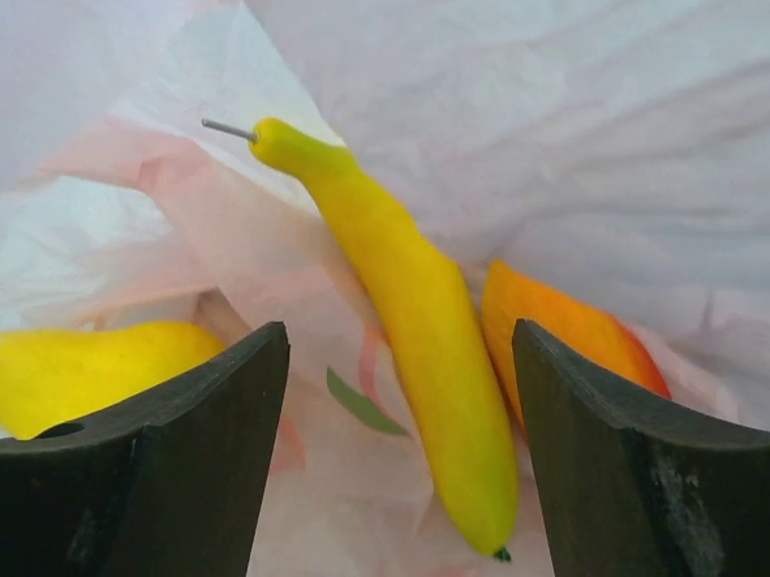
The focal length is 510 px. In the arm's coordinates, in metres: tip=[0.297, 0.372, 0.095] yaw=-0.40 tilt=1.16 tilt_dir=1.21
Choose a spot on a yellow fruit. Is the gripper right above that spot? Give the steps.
Yellow fruit: pixel (61, 375)
Going straight down, the gripper lands at: (414, 350)
Offset right in the picture ≈ -0.102 m
Offset up in the picture ≈ -0.011 m
Picture right, in the arm's axes = (cos(yaw), sin(yaw)) = (cos(-0.40), sin(-0.40)) = (0.921, -0.389)
Picture up, in the arm's axes = (-sin(yaw), cos(yaw)) = (0.389, 0.921)
Move = offset right * picture right + offset up * picture up = -0.102 * (0.921, -0.389) + (-0.011) * (0.389, 0.921) = (-0.098, 0.030) m
Target = tip + move = (0.297, 0.372) + (-0.098, 0.030) = (0.199, 0.402) m
Distance to move = sqrt((-0.098)^2 + 0.030^2) = 0.102 m
Lined up (within 0.02 m)? 0.102 >= 0.02, so no
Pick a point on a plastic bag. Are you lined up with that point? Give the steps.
Plastic bag: pixel (632, 102)
Going straight down, the gripper lands at: (414, 350)
Offset right in the picture ≈ 0.102 m
Offset up in the picture ≈ 0.120 m
Picture right, in the arm's axes = (cos(yaw), sin(yaw)) = (cos(-0.40), sin(-0.40)) = (0.921, -0.389)
Picture up, in the arm's axes = (-sin(yaw), cos(yaw)) = (0.389, 0.921)
Move = offset right * picture right + offset up * picture up = 0.102 * (0.921, -0.389) + 0.120 * (0.389, 0.921) = (0.141, 0.071) m
Target = tip + move = (0.297, 0.372) + (0.141, 0.071) = (0.438, 0.443) m
Distance to move = sqrt(0.141^2 + 0.071^2) = 0.158 m
Lined up (within 0.02 m)? 0.158 >= 0.02, so no
